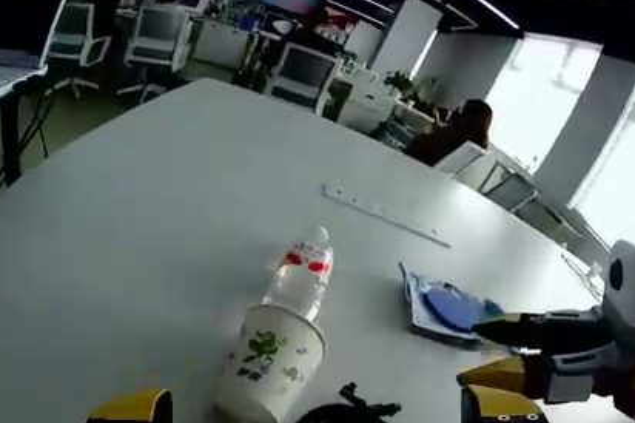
Planning a pinch grasp on the paper cup at 279,349: how wide is it? No need to be exact.

61mm

